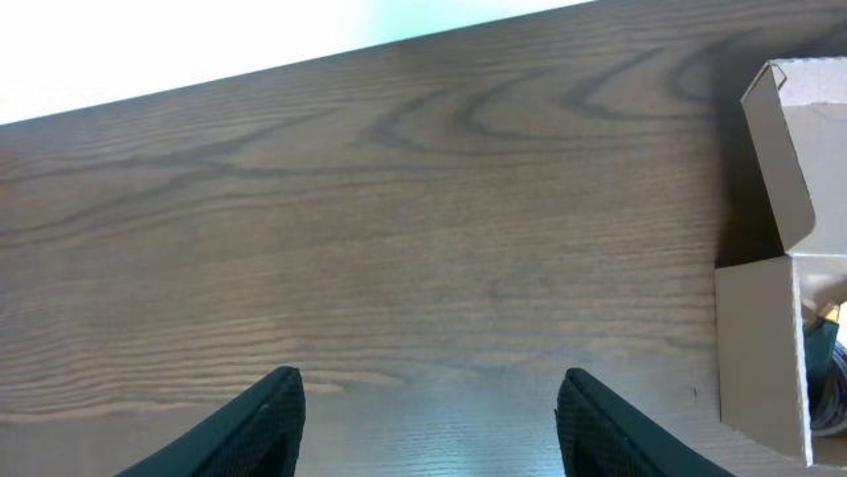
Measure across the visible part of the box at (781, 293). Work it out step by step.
Actual size: about 27.4 cm
Edge pixels: (781, 60), (781, 452)
Size in the image = 452 - 60 = 392 px
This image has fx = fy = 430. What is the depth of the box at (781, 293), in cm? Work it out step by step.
Depth = focal length * actual size / size in the image = 430 * 27.4 / 392 = 30.1 cm
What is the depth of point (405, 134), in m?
0.446
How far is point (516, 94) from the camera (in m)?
0.435
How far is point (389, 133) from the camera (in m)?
0.449
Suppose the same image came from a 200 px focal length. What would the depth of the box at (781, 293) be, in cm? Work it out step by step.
Depth = focal length * actual size / size in the image = 200 * 27.4 / 392 = 14.0 cm
